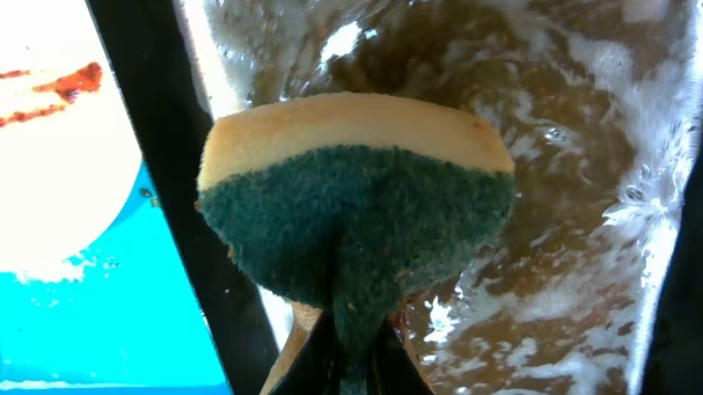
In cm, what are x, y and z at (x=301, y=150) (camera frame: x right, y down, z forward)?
(-0.9, -0.9, 7.2)

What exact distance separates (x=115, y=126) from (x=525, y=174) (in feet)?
0.542

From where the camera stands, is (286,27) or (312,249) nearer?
(312,249)

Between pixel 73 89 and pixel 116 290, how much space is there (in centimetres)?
10.3

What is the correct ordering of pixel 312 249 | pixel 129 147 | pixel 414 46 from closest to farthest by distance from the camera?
1. pixel 312 249
2. pixel 414 46
3. pixel 129 147

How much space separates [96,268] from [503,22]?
0.214m

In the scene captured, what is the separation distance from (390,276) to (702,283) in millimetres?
150

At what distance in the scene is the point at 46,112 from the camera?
0.155 meters

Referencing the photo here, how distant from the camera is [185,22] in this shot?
131 millimetres

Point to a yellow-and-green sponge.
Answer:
(356, 205)

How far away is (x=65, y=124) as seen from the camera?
156 mm

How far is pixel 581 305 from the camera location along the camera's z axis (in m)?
0.163

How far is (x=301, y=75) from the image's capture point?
0.443 feet

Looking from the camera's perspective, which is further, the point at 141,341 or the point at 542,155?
the point at 141,341

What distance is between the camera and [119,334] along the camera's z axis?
0.207 meters

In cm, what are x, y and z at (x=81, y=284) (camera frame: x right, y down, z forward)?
(-14.1, 4.5, 19.6)

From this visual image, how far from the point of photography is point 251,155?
0.073 metres

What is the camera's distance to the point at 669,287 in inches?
6.09
